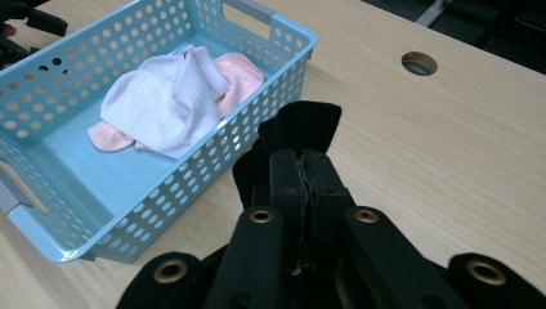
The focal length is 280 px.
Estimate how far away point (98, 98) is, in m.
0.347
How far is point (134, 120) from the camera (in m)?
0.316
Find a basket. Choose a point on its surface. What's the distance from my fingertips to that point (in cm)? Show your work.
Where the fingertips would meet: pixel (294, 170), depth ≈ 11.2 cm
Basket: pixel (92, 202), depth ≈ 28.3 cm
Ahead = object depth − fingertip depth = 28.3 − 11.2 = 17.1 cm
Right of the fingertips ≈ -19.2 cm
Down from the fingertips ≈ 4.3 cm
Straight-line distance = √(ahead² + right² + down²) = √(17.1² + (-19.2)² + 4.3²) = 26.1 cm
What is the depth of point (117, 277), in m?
0.250
